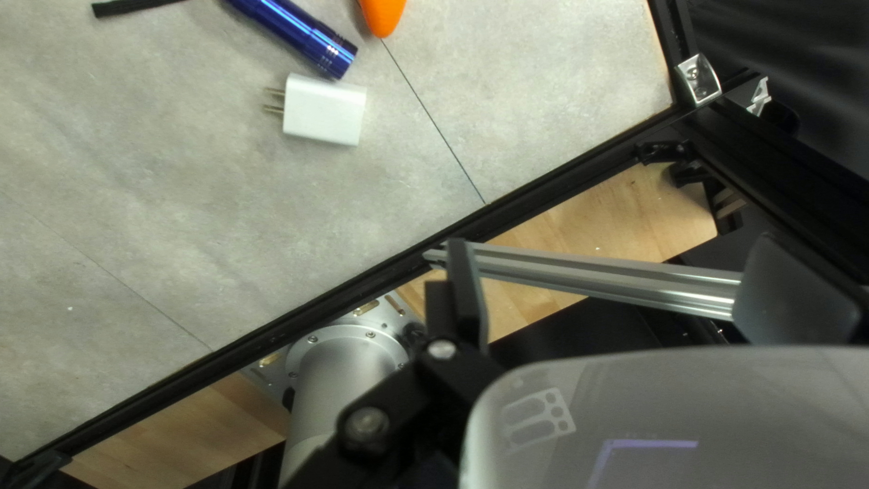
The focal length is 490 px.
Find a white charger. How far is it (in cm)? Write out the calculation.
Position in the image: (321, 111)
Edge pixels: (308, 137), (318, 80)
Apparent span = √((318 - 308)² + (137 - 80)²) = 58 px
Actual span ≈ 3.9 cm
Depth = focal length × actual span / apparent span = 490 × 3.9 / 58 = 32.9 cm
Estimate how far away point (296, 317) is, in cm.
45.1
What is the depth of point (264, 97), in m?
0.342
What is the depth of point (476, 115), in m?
0.361
